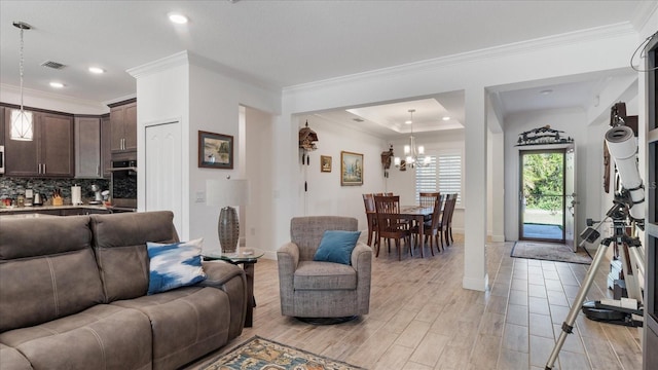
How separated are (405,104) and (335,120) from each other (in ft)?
4.65

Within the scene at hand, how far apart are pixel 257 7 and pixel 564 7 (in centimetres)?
253

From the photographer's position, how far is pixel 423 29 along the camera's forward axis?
3.23 metres

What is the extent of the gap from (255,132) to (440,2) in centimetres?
362

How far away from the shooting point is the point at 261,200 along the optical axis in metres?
5.56

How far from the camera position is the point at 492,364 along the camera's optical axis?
90.4 inches

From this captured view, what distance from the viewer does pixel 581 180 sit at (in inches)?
255

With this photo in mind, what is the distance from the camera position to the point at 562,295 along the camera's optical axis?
3697 millimetres

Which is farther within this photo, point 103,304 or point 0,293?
point 103,304

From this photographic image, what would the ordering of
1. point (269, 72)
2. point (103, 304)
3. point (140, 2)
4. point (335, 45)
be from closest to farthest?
1. point (103, 304)
2. point (140, 2)
3. point (335, 45)
4. point (269, 72)

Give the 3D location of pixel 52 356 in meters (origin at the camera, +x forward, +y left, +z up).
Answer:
(1.59, 1.27, -0.79)

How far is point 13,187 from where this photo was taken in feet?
17.2

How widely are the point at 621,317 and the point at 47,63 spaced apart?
21.1 feet

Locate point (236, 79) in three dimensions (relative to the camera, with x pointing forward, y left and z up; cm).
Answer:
(455, 121, 139)

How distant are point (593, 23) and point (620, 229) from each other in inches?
81.2

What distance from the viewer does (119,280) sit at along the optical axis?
2340 millimetres

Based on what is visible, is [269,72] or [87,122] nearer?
[269,72]

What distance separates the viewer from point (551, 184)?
684 cm

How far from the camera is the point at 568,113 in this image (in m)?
6.64

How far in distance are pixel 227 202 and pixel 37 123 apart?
4.24m

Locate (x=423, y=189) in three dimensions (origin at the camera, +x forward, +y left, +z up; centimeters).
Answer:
(871, -237, -12)

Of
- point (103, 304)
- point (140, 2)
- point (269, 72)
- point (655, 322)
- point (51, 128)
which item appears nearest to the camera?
point (655, 322)

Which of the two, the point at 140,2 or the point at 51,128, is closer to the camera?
the point at 140,2
